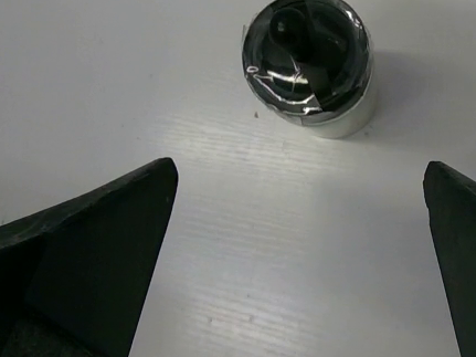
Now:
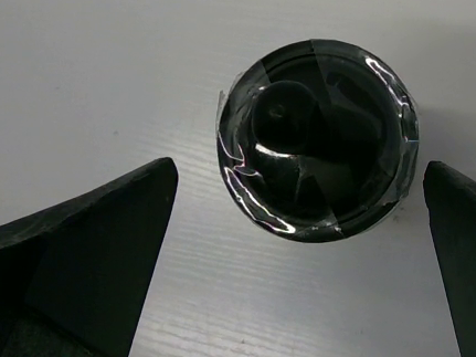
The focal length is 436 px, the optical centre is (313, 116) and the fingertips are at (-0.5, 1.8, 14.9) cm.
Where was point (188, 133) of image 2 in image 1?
[193, 106]
